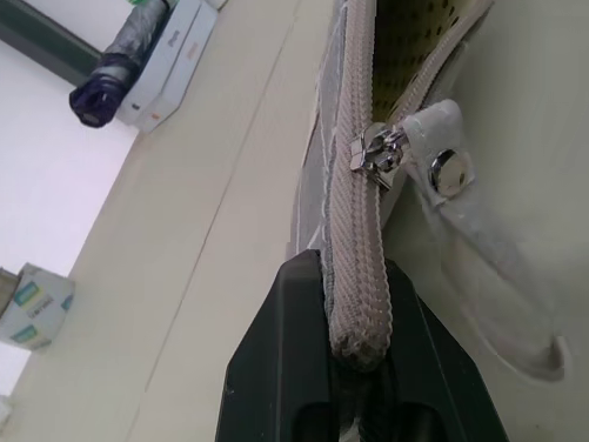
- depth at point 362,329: 6 cm
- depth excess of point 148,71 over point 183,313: 26 cm
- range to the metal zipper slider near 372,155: 7 cm
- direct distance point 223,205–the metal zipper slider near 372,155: 25 cm
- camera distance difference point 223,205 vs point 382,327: 25 cm
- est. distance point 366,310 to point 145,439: 23 cm
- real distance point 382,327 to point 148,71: 55 cm
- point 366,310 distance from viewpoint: 6 cm
